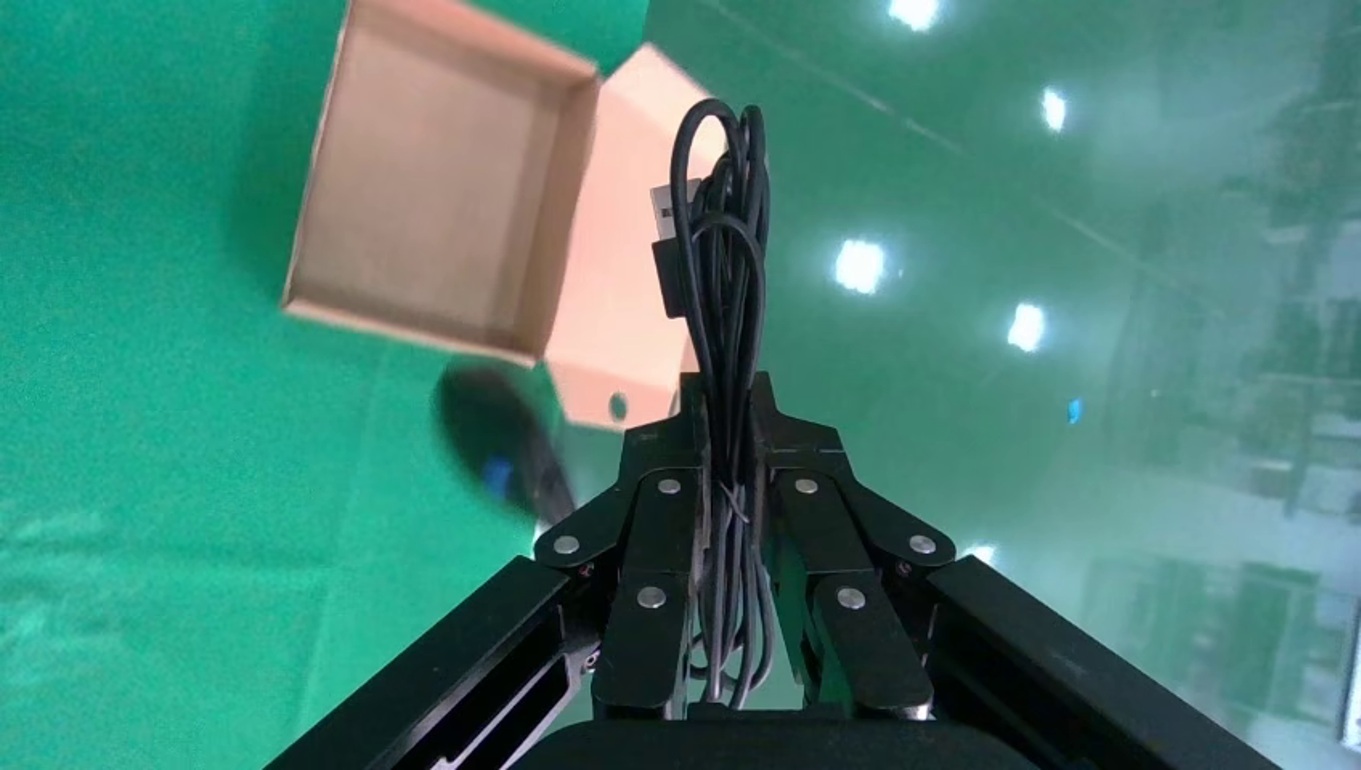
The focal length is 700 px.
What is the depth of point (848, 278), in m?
0.772
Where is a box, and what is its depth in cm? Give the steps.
Pixel: (474, 239)
Edges: (480, 353), (552, 45)
Apparent size = √((552 - 480)² + (353 - 45)²) = 316 px
Physical size ≈ 24.2 cm
Distance from the camera = focal length · physical size / apparent size = 700 · 24.2 / 316 = 53.6 cm
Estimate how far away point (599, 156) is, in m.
0.586
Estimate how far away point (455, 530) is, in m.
0.553
